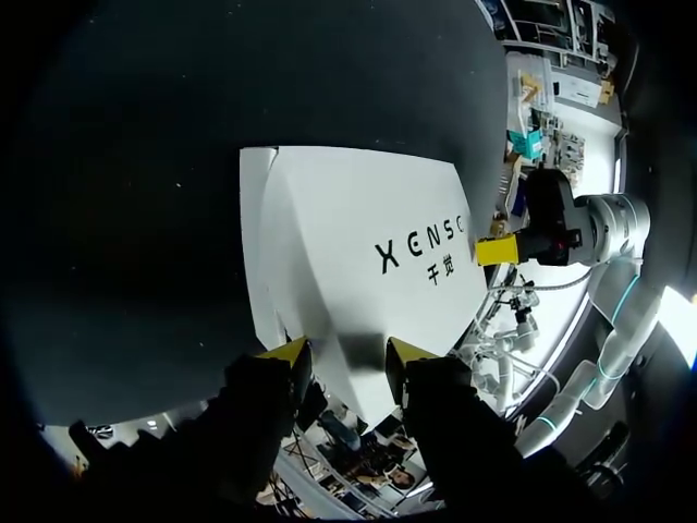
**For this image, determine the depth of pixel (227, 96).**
About 94 mm.

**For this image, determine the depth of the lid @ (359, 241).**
About 121 mm.

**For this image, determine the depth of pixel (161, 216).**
About 95 mm.

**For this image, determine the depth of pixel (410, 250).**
About 154 mm.

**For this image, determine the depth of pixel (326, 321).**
About 106 mm.

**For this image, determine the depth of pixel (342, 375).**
About 109 mm.

